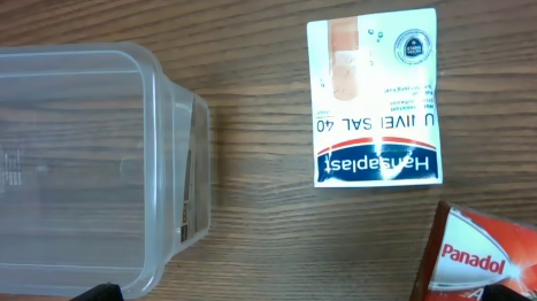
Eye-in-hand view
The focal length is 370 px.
Q: Locate a red Panadol box with one point.
A: [488, 269]
Q: Point to any container.
A: [46, 171]
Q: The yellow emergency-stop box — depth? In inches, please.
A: Yellow emergency-stop box not found.
Q: Find the white Hansaplast box. Give the pixel, then the depth in inches.
A: [374, 95], 9 in
